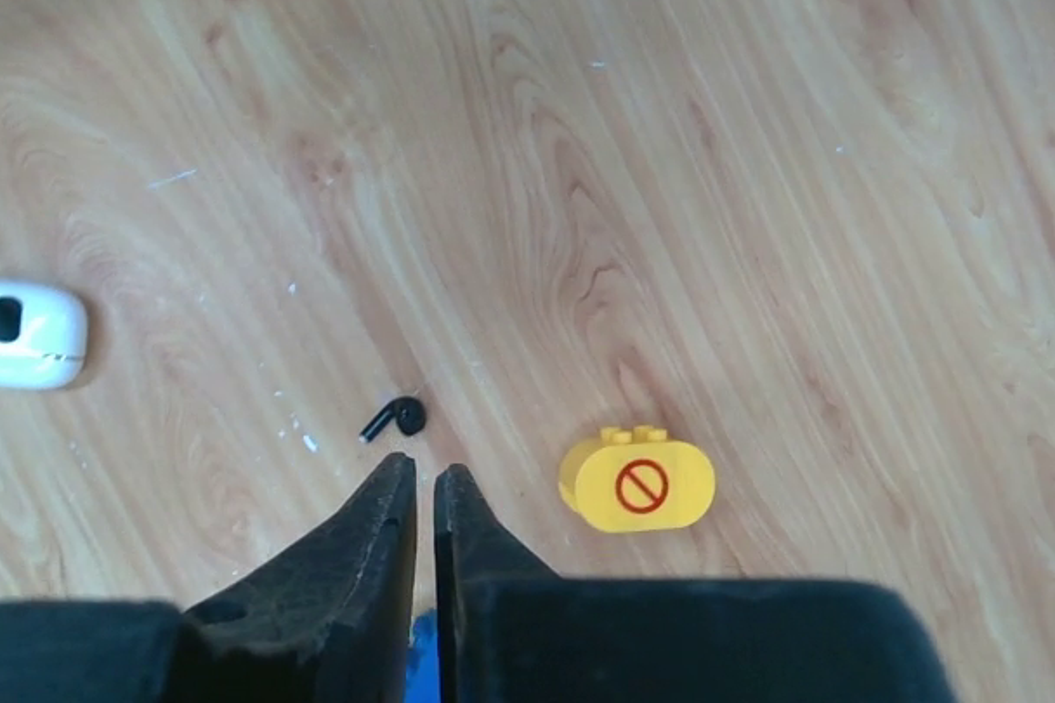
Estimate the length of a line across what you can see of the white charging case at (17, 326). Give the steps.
True span ≈ 4.3 cm
Edge pixels: (11, 386), (22, 282)
Apparent span = √((22 - 11)² + (386 - 282)²) = 105 px
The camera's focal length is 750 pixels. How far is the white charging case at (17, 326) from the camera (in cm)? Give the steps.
Depth = focal length × true span / apparent span = 750 × 4.3 / 105 = 30.7 cm
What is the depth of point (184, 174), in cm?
32.9
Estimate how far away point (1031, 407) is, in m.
0.375
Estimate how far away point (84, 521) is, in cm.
33.2
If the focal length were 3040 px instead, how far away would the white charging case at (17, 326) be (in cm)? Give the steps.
Depth = focal length × true span / apparent span = 3040 × 4.3 / 105 = 124.5 cm
